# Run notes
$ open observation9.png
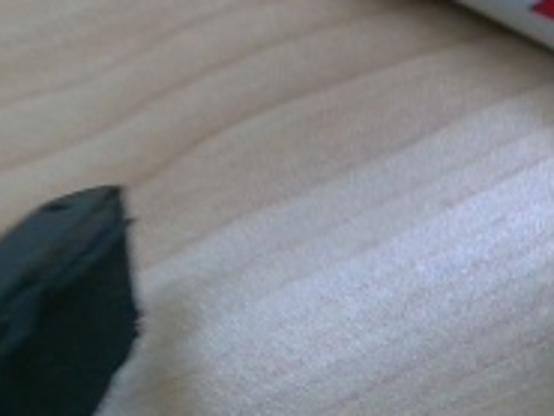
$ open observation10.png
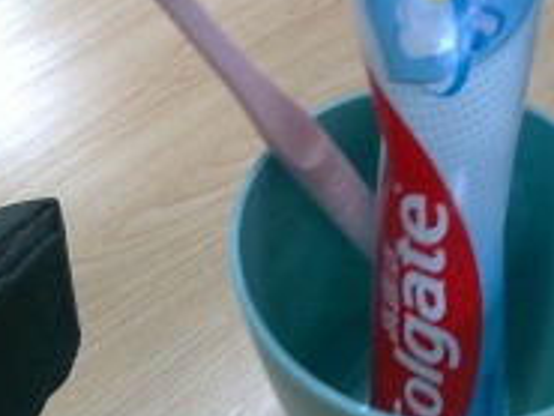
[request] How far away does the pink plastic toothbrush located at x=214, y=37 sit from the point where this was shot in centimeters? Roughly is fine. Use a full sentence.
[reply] From where the picture was taken, the pink plastic toothbrush located at x=214, y=37 is about 13 centimetres away.
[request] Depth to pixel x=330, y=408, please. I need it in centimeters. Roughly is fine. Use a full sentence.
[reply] The depth of pixel x=330, y=408 is 12 centimetres.
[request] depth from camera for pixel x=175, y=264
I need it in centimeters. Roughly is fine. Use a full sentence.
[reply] Along the camera's viewing axis, pixel x=175, y=264 is 25 centimetres out.
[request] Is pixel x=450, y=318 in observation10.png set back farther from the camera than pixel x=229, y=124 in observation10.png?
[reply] no
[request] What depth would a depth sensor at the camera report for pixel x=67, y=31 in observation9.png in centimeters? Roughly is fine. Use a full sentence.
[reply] Measured from the camera, pixel x=67, y=31 in observation9.png is 14 centimetres away.
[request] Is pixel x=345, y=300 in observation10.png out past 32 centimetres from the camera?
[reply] no
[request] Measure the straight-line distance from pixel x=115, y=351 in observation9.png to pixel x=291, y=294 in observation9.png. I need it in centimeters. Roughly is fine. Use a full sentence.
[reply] Taking depth into account, pixel x=115, y=351 in observation9.png and pixel x=291, y=294 in observation9.png are 4 centimetres apart.
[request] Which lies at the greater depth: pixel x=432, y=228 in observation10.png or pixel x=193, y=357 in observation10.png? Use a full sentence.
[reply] Between pixel x=432, y=228 in observation10.png and pixel x=193, y=357 in observation10.png, the greater distance from the camera belongs to pixel x=193, y=357 in observation10.png.
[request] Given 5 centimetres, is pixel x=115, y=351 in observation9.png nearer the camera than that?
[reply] no
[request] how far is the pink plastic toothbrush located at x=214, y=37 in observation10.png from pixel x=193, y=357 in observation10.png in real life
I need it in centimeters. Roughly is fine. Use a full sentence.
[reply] The distance separating pixel x=193, y=357 in observation10.png and the pink plastic toothbrush located at x=214, y=37 in observation10.png is roughly 13 centimetres.
